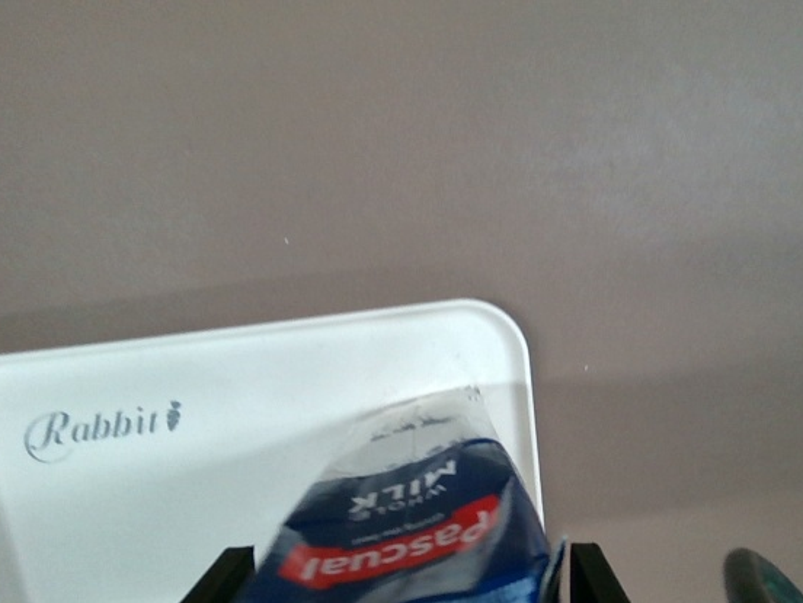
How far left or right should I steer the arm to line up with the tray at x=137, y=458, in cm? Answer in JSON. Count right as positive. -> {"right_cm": -15.6}
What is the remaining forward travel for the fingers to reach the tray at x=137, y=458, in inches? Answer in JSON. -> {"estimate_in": 5.4}
